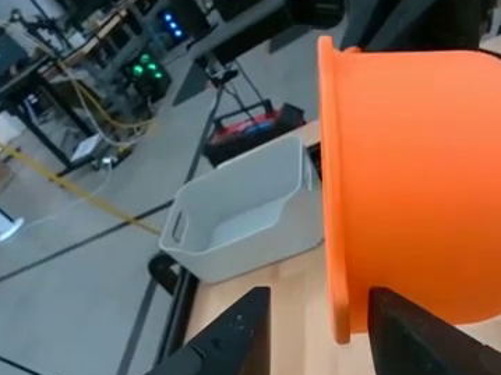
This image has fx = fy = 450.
lateral correction for the orange cup (mm; use signs: + is left) = -32
forward distance from the fingertips along the tool axis to the orange cup (mm) = 24
up/down move to align with the orange cup (tool frame) (mm; use signs: + is up) = 32
